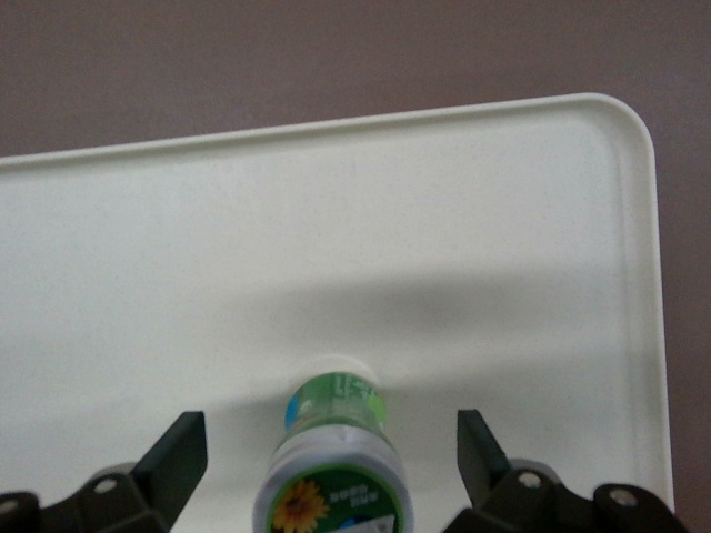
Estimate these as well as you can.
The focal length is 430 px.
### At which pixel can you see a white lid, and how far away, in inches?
334,468, 5.5 in

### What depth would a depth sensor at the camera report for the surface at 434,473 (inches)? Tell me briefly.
Maybe 9.1 in.

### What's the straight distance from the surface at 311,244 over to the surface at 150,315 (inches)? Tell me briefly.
Estimated: 3.5 in.

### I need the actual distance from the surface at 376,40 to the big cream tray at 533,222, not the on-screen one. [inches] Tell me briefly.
About 4.8 in, straight-line.

